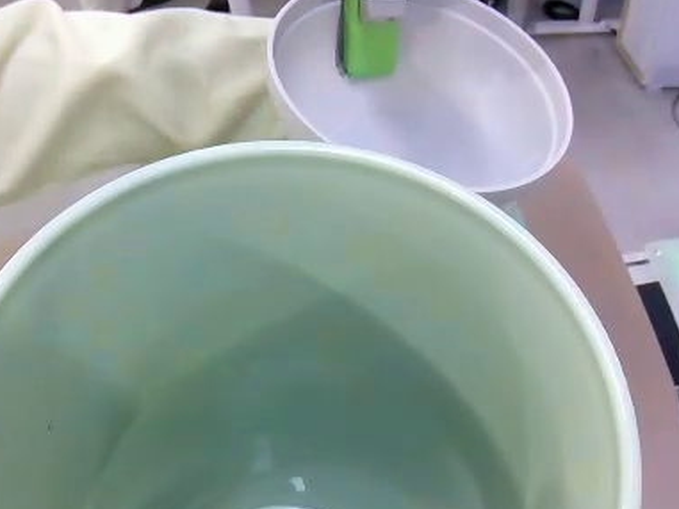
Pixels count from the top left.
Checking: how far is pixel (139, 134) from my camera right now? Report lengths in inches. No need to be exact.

15 in

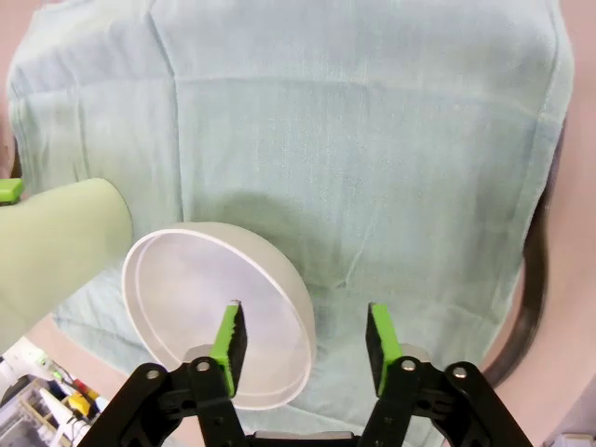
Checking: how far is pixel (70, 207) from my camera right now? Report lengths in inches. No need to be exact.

7 in

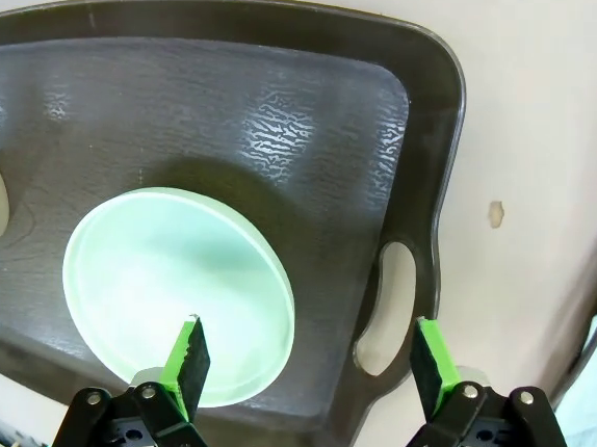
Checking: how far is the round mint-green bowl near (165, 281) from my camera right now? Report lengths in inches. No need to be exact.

8 in

